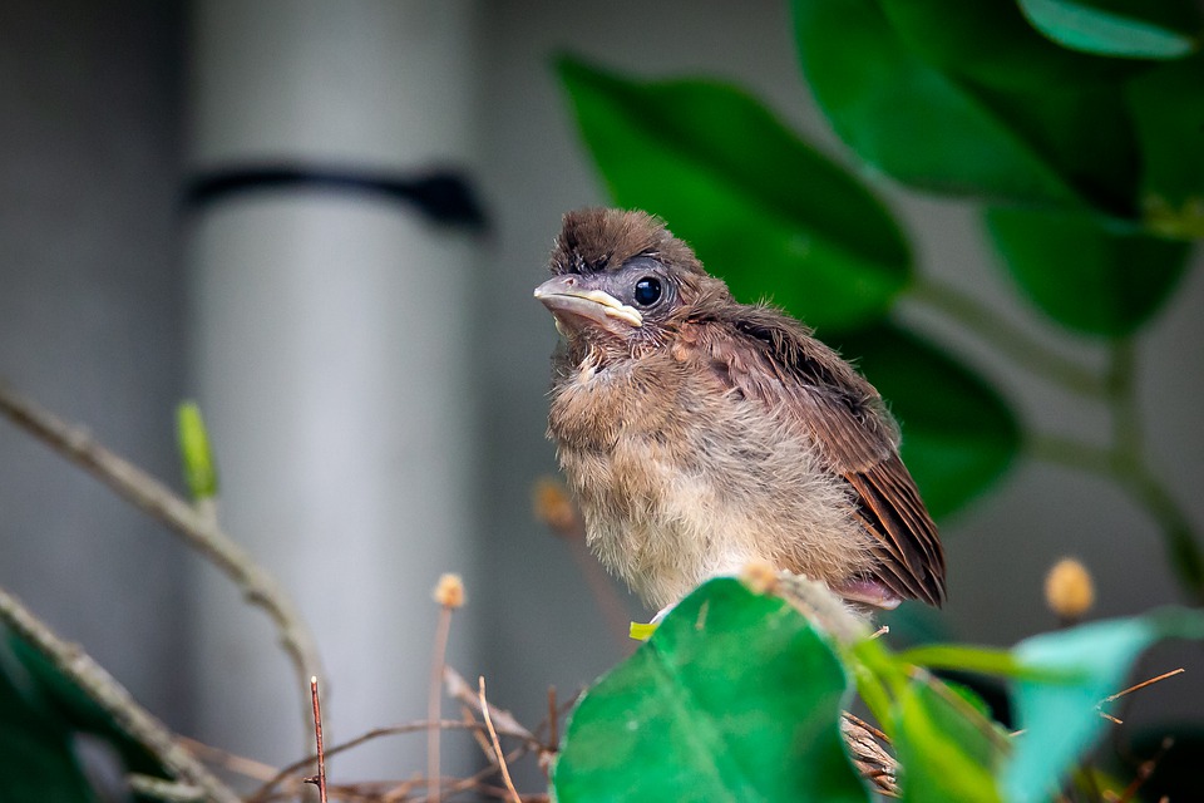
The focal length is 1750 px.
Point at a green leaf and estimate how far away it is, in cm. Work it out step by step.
Position in the image: (743, 193)
Endpoints: (557, 68), (896, 294)
Span in the image = sqrt((896 - 557)^2 + (294 - 68)^2) = 407 px
Actual span: about 7.5 cm
Distance = focal length * actual span / span in the image = 1750 * 7.5 / 407 = 32.2 cm
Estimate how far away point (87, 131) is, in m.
0.436
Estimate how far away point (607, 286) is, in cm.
25.4
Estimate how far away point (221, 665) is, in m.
0.412
